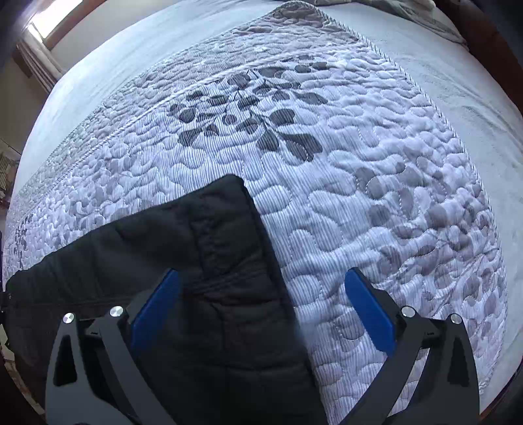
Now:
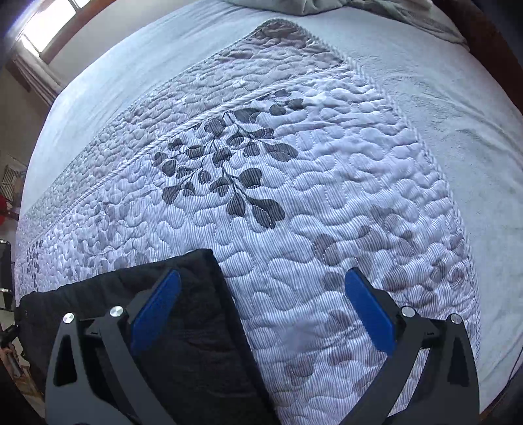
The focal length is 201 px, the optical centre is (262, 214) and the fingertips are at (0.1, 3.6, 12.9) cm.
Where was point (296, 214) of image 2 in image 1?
[334, 149]
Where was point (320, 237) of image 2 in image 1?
[360, 170]
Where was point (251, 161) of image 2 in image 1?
[282, 104]
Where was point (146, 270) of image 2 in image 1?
[152, 214]
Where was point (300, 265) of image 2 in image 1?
[343, 198]
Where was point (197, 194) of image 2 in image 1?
[221, 134]
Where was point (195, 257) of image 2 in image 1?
[224, 181]
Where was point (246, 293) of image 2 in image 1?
[284, 231]
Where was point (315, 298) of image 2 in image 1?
[363, 235]
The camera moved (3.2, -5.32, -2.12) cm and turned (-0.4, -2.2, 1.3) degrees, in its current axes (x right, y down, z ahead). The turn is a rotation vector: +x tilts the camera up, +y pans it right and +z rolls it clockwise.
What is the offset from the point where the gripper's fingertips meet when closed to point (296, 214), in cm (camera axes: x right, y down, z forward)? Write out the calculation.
Same point in image 1: (334, 149)
Lens distortion: too large to triangulate
Depth by eye: about 16.2 cm
Right of the camera = (x - centre x) * depth / focal length = (296 - 262) * 16.2 / 201 = 2.7 cm
Down from the camera = (y - centre y) * depth / focal length = (214 - 214) * 16.2 / 201 = 0.0 cm
Offset = (right, down, depth) - fingertips = (2.7, 0.0, 16.2) - (0.1, 3.6, 12.9) = (2.6, -3.6, 3.3) cm
Is that point where the fingertips would close? no
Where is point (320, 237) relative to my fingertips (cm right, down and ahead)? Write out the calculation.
Same point in image 1: (360, 170)
Lens distortion: noticeable, but triangulation still works here
Without the rotation = (360, 170) rotated by (0.4, 2.2, -1.3) degrees = (369, 165)
Parallax in y = 165 - 237 = -72 px
Pixels from centre = 165 - 214 = -49 px
Depth = (focal length * move down - pixels from centre * move ahead) / parallax = (201 * (-5.32) - (-49) * (-2.12)) / (-72) = (-1069.32 - 103.88) / (-72) = -1173.2 / (-72) = 16.3 cm
Right of the camera = (x - centre x) * depth / focal length = (320 - 262) * 16.3 / 201 = 4.7 cm
Down from the camera = (y - centre y) * depth / focal length = (237 - 214) * 16.3 / 201 = 1.9 cm
Offset = (right, down, depth) - fingertips = (4.7, 1.9, 16.3) - (0.1, 3.6, 12.9) = (4.6, -1.7, 3.4) cm
Is that point where the fingertips would close? no
